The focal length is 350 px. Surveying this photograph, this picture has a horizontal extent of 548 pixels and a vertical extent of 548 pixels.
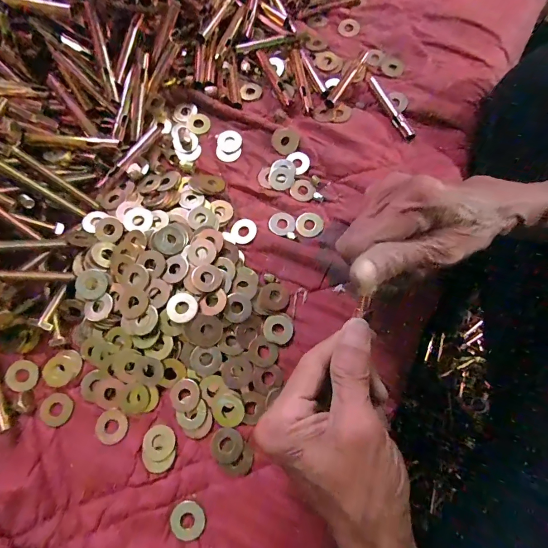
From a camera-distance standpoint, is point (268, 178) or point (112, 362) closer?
point (112, 362)

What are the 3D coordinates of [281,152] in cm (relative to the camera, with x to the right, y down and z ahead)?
(0.8, -12.3, 35.6)

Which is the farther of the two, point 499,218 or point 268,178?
point 268,178

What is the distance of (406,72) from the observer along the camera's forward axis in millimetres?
392

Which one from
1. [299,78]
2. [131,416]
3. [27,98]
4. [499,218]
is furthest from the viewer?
[299,78]

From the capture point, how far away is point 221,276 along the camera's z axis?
11.67 inches

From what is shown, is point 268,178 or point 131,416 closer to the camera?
point 131,416

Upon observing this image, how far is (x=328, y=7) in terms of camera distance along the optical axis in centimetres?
41.8

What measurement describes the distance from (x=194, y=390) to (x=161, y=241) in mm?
125

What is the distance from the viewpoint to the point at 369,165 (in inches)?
13.61

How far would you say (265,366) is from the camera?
287 millimetres

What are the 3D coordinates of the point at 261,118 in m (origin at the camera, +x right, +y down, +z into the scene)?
(-0.012, -0.161, 0.365)

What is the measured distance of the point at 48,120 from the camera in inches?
13.06

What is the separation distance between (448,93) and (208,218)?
11.71 inches

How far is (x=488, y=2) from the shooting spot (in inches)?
16.69

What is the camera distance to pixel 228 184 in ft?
1.128

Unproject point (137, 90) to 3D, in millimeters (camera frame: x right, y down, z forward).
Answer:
(-136, -182, 349)

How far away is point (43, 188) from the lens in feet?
1.008

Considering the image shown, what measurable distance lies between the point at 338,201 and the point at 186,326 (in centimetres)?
18.3

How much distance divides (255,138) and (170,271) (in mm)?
167

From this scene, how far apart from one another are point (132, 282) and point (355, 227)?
18.5 centimetres

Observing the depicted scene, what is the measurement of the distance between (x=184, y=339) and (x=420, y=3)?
47.7cm

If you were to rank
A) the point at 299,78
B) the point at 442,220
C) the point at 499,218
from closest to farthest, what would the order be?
the point at 442,220 < the point at 499,218 < the point at 299,78
